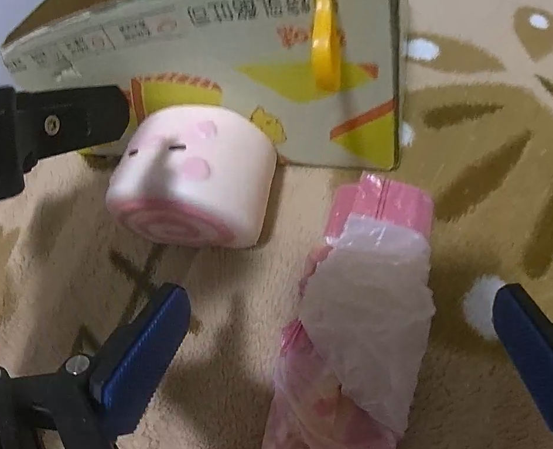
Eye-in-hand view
- Is the pink packet seen at (355, 356) at less than 20 cm from the camera?
- Yep.
- Is the spot at (449, 293) at less than 20 cm from the camera?
- Yep.
- Is the spot at (453, 37) at less than 40 cm from the camera?
- Yep.
- Is the spot at (182, 60) at less than 7 cm from the camera?
- Nope.
- Is the spot at (524, 401) at less than 30 cm from the camera?
- Yep.
- Is the spot at (199, 307) at less than 30 cm from the camera?
- Yep.
- Between the spot at (524, 401) and the pink packet seen at (355, 356), what's the distance? Answer in a sentence.
- The real-world distance between the spot at (524, 401) and the pink packet seen at (355, 356) is approximately 7.4 cm.
